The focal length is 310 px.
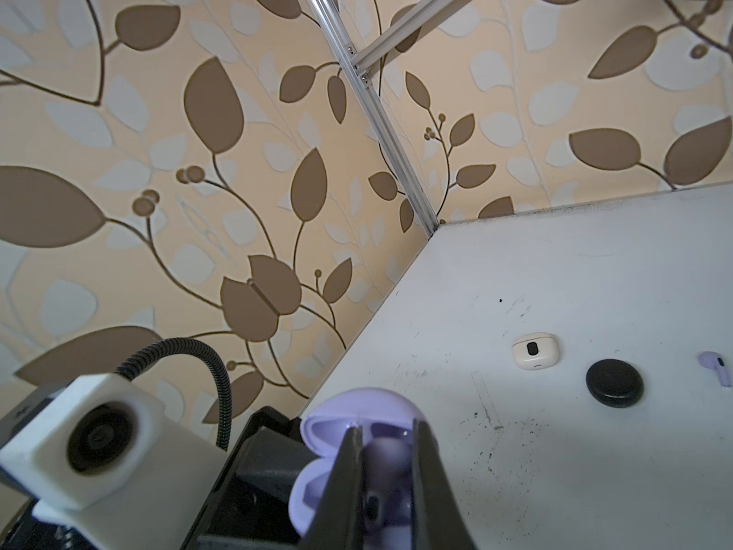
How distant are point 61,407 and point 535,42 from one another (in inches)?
26.18

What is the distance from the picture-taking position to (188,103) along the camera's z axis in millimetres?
528

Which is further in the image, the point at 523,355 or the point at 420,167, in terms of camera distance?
the point at 420,167

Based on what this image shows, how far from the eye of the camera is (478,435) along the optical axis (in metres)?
0.368

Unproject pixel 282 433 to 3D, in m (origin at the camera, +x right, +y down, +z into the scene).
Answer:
(-0.047, 0.086, 0.185)

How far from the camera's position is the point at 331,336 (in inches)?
27.70

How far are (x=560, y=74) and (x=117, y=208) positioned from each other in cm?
72.2

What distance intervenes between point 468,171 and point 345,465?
73.6 cm

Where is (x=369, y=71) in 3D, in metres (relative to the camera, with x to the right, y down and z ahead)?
(0.010, -0.444, 0.710)

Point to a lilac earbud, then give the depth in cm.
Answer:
[384, 457], 9.2 cm

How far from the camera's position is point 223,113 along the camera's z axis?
1.841 ft

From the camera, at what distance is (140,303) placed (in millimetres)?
494

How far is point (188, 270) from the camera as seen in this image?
0.532m

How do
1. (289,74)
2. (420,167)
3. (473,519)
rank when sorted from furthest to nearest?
(420,167) > (289,74) > (473,519)

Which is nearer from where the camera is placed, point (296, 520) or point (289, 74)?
point (296, 520)

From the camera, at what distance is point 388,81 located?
69.6 cm

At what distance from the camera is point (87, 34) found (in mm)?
453

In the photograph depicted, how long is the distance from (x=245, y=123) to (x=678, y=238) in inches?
28.16
